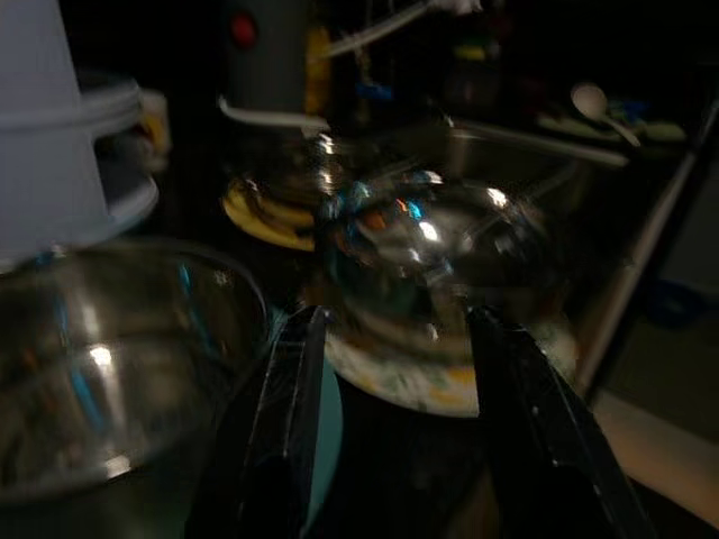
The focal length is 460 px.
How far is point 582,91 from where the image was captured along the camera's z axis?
3.491 ft

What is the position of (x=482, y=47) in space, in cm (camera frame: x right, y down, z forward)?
(30.5, -55.6, 114.5)

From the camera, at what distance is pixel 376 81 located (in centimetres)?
85.7

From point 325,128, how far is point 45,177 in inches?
16.57

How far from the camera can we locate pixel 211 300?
0.236m

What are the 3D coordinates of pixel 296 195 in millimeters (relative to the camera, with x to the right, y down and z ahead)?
(-61, -65, 419)

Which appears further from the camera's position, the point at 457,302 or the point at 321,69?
the point at 321,69

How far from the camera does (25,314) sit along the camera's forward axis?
207 mm

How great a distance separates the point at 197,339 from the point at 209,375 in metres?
0.021

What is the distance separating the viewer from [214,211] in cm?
46.5

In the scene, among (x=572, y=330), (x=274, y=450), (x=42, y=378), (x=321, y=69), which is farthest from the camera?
(x=321, y=69)

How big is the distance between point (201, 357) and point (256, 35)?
51.3 centimetres

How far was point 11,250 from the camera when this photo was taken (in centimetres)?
34.2

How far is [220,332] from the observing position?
9.25 inches

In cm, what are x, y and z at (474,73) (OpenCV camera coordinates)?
(27.9, -48.0, 112.2)

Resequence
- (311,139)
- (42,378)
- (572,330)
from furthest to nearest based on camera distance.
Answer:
1. (311,139)
2. (572,330)
3. (42,378)

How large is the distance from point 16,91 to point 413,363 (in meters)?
0.319

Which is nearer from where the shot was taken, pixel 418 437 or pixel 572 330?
pixel 418 437

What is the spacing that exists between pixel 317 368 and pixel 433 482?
14.8cm

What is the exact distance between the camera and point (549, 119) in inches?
41.13

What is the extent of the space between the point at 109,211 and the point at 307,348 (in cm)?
38.5

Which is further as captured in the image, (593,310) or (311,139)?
(311,139)

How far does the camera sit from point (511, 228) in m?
0.320
